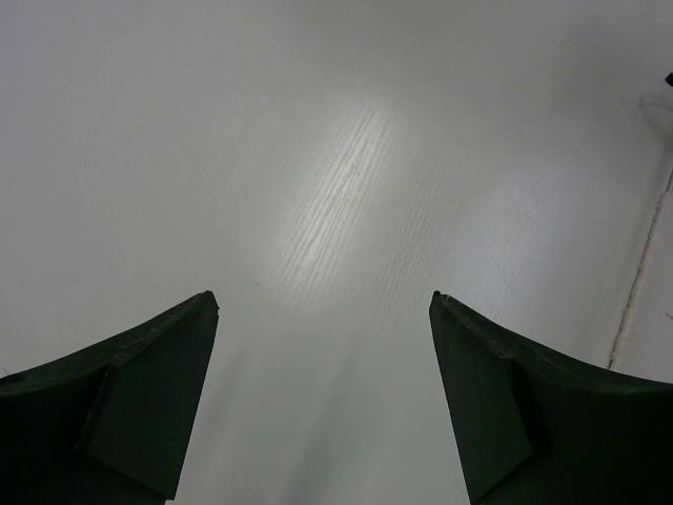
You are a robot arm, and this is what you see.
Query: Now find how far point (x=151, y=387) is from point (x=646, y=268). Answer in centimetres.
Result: Approx. 45.6cm.
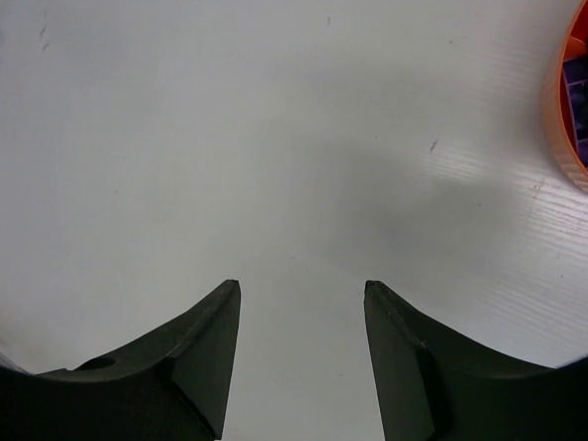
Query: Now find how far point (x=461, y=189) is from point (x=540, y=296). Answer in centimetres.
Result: Approx. 9.7cm.
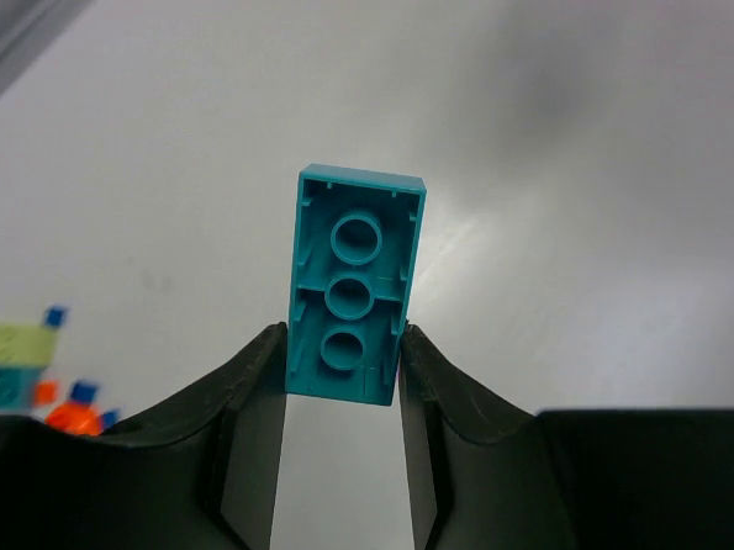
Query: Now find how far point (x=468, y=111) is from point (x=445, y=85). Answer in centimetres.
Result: Approx. 3.1cm.
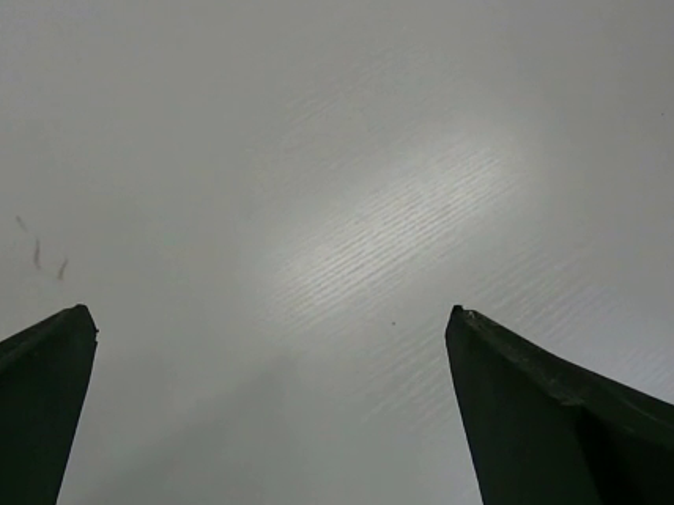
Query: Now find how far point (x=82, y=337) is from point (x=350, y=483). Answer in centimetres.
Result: Approx. 25.1cm.
